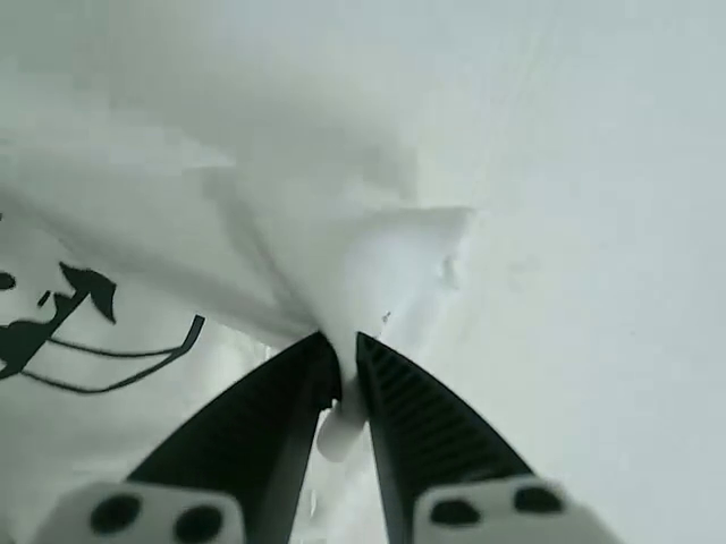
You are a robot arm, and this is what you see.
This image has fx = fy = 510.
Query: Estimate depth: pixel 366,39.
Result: 8.8 in
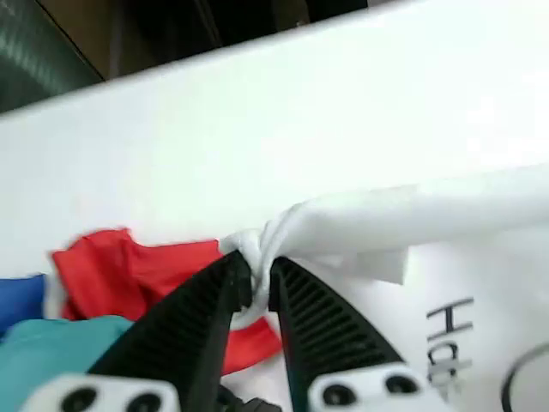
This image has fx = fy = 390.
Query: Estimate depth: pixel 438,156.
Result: 13.2 in
